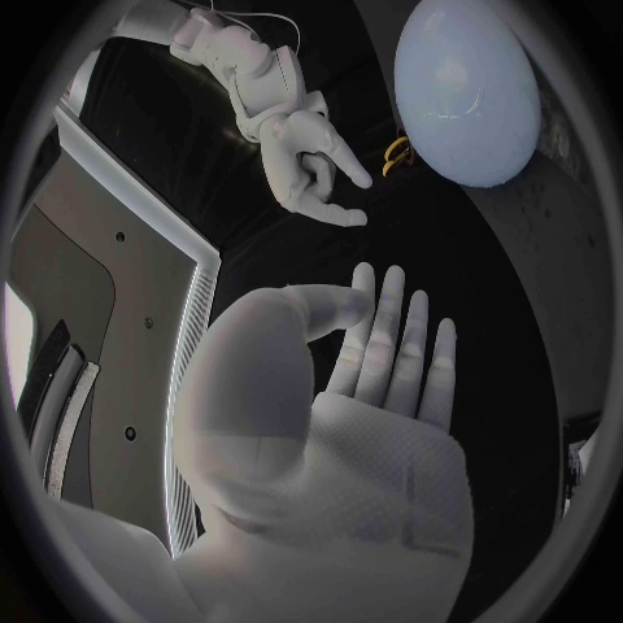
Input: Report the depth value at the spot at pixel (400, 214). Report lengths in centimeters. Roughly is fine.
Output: around 69 cm
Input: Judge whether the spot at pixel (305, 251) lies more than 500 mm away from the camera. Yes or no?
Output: yes
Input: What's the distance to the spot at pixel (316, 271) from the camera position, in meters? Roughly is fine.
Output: around 0.88 m
